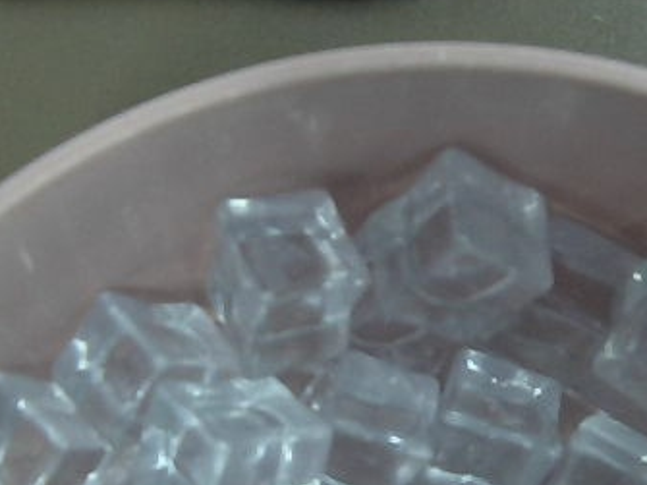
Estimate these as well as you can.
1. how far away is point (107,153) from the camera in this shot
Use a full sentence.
The camera sees point (107,153) at a depth of 14.9 cm.
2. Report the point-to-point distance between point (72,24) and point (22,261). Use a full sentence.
The estimated distance from point (22,261) to point (72,24) is 10.0 cm.
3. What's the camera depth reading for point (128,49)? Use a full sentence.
Relative to the camera, point (128,49) sits at a depth of 23.5 cm.
